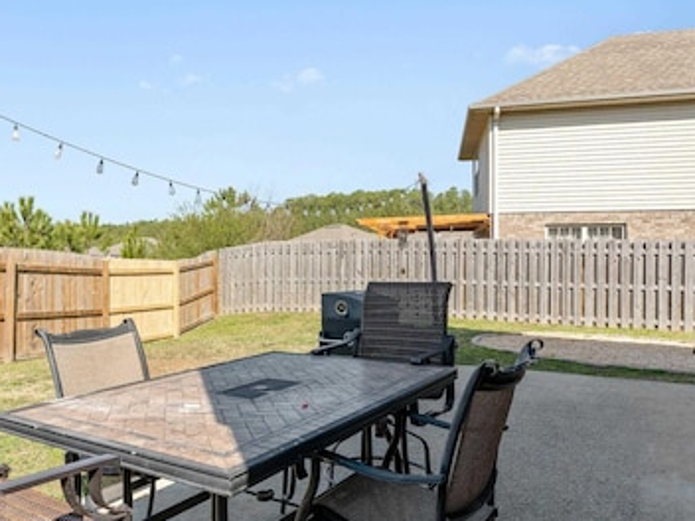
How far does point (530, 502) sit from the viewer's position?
3901mm

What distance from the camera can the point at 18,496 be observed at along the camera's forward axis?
2202 millimetres

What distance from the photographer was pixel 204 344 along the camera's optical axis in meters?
10.8

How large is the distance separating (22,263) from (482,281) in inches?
360

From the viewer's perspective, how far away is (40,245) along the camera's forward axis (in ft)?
54.6

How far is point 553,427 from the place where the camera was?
18.3ft

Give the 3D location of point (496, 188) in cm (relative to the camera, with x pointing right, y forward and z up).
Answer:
(356, 1622, 176)

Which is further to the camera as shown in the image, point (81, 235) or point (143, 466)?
point (81, 235)

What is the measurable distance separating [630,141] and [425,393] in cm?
1401

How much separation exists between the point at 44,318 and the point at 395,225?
9695mm

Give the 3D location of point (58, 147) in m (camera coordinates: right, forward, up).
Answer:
(-5.81, 12.02, 2.28)

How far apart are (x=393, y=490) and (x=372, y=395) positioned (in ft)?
1.33

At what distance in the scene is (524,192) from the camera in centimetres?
1606

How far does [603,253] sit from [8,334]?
35.3 feet

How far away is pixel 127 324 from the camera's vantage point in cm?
336

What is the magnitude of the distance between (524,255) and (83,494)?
11.6 metres

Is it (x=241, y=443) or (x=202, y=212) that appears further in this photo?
(x=202, y=212)

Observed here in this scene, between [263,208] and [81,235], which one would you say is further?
[263,208]

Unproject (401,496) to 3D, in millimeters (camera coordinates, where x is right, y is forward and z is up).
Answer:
(207, 2575, -951)

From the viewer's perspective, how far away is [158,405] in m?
2.61

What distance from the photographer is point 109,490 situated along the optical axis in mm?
3826

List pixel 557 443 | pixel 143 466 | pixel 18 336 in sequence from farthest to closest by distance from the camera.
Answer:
pixel 18 336, pixel 557 443, pixel 143 466

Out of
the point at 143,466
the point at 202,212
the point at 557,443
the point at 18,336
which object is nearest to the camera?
the point at 143,466
